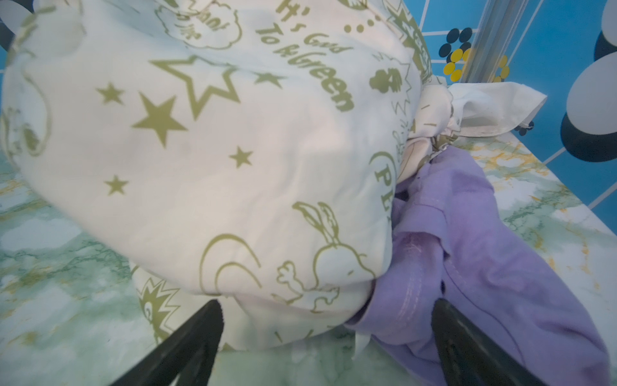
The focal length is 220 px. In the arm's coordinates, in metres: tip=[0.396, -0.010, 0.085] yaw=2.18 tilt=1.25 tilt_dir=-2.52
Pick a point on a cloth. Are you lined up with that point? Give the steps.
Cloth: at (483, 253)
Spot straight below the gripper: (322, 309)
Gap right in the image ≈ 0.095 m
Gap up in the image ≈ 0.033 m
Image right, in the arm's axes = (cos(yaw), sin(yaw)) = (cos(2.18), sin(2.18)) = (-0.572, 0.820)
Image up, in the arm's axes = (-sin(yaw), cos(yaw)) = (-0.820, -0.572)
Move = gap right * image right + gap up * image up = 0.095 * (-0.572, 0.820) + 0.033 * (-0.820, -0.572) = (-0.081, 0.059) m
Target = tip + move = (0.396, -0.010) + (-0.081, 0.059) = (0.315, 0.049) m
Distance to move = sqrt((-0.081)^2 + 0.059^2) = 0.100 m
Lined up (within 0.02 m)? 0.100 >= 0.02, so no
